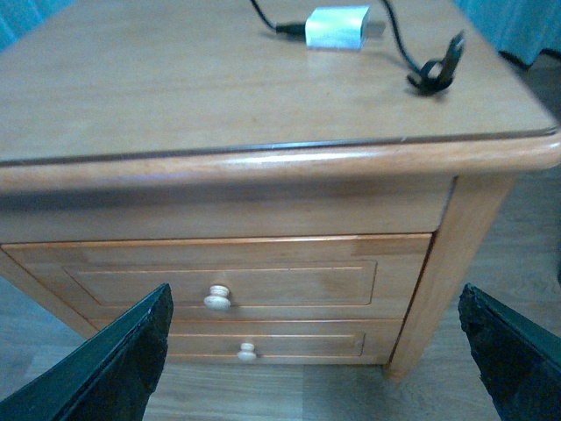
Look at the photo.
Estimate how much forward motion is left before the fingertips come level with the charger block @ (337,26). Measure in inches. 9.6
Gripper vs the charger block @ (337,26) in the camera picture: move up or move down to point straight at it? up
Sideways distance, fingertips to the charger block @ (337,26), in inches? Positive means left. -1.5
